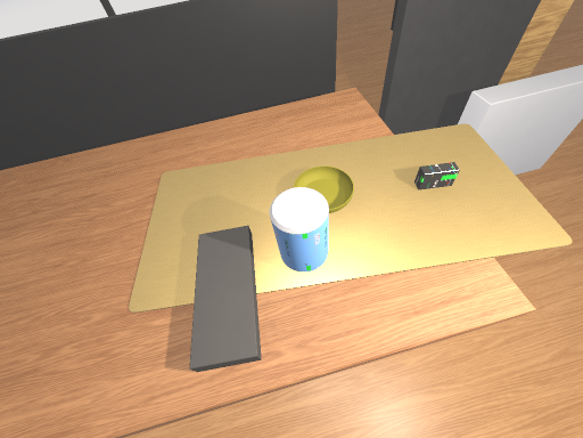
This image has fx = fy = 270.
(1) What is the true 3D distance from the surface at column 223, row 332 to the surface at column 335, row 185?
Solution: About 301 mm
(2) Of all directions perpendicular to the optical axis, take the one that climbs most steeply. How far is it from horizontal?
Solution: About 37°
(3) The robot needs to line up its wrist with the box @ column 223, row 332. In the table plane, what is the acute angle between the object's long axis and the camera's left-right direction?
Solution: About 81°
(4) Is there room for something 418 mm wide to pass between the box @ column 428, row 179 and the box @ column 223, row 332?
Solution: No
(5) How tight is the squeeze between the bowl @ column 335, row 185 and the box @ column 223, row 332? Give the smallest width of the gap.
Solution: About 90 mm
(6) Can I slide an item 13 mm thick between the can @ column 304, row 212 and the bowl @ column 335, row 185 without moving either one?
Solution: Yes
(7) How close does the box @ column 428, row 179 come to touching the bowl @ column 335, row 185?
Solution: About 112 mm
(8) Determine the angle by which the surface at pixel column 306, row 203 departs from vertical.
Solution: About 90°
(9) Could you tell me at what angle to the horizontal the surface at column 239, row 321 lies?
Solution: About 0°
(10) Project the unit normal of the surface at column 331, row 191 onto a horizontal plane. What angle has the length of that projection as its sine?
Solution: About 0°
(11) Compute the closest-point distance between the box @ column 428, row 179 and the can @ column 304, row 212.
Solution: About 192 mm
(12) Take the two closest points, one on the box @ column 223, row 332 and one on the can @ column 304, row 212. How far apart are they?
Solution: About 42 mm
